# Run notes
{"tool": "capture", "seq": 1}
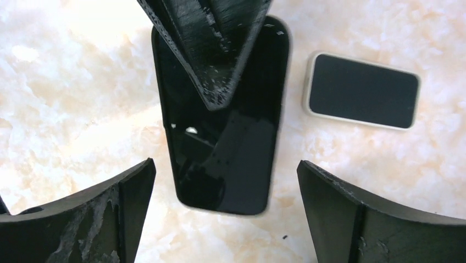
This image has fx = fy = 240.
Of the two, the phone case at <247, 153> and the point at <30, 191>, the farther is the point at <30, 191>.
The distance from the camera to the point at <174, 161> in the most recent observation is 0.172 meters.
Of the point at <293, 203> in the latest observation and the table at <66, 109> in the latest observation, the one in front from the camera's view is the table at <66, 109> in the latest observation.
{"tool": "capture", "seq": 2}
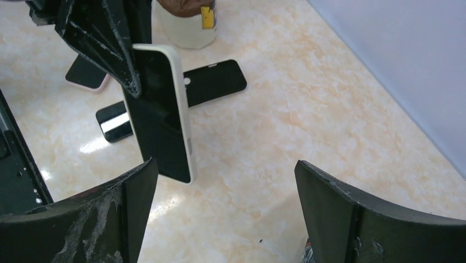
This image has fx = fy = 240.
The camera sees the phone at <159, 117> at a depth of 0.232 meters.
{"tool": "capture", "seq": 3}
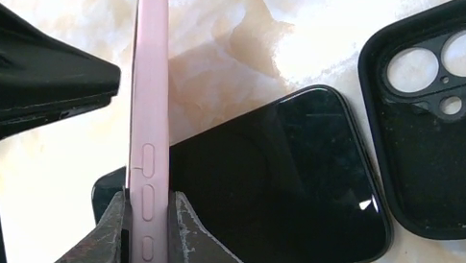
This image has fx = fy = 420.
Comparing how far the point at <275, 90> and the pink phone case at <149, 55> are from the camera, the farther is the point at <275, 90>.
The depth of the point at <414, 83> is 0.161 meters.
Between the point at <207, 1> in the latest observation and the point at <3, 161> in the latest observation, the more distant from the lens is the point at <3, 161> in the latest observation.
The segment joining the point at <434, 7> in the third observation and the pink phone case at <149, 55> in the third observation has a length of 0.100 meters.
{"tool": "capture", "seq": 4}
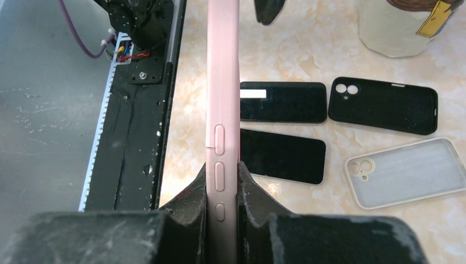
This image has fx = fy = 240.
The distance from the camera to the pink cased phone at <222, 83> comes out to 0.090 meters.
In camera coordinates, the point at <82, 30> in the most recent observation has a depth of 0.523 meters.
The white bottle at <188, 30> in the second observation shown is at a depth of 0.467 meters.
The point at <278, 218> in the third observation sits 0.176 meters from the camera.
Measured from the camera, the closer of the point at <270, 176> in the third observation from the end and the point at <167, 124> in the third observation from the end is the point at <167, 124> in the third observation from the end.
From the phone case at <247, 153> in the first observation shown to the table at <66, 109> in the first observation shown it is 0.208 meters.
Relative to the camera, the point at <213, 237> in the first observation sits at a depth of 0.280 meters.
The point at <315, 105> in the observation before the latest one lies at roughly 0.174 meters from the camera.
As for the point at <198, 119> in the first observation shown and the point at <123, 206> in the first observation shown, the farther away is the point at <198, 119> in the first observation shown.
